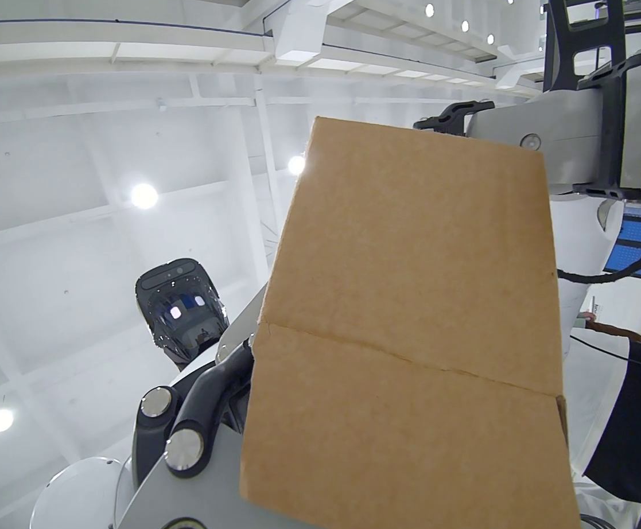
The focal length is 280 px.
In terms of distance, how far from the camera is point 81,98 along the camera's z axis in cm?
390.7

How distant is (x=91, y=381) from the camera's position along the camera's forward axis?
4811 millimetres

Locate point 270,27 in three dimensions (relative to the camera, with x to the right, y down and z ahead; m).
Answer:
(-0.888, -4.108, 4.500)

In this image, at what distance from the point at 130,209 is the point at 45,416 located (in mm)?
4125

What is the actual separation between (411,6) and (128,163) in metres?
6.673

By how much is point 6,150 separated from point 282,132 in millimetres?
4667

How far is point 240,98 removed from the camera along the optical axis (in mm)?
5107

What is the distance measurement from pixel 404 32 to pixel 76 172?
7.726 metres

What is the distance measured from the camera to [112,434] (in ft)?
16.949

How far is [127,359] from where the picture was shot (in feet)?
16.854

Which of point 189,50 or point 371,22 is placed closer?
point 189,50

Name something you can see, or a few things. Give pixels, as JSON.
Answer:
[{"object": "carton", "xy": [406, 323]}]

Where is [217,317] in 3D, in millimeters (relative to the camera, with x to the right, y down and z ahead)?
(-229, 117, 579)

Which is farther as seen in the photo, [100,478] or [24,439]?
[24,439]

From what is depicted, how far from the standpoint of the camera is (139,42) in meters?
3.460

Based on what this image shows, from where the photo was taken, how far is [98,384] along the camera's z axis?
4.900 metres

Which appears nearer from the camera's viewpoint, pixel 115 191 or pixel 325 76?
pixel 115 191

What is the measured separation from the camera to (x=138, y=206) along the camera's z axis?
483.0 centimetres
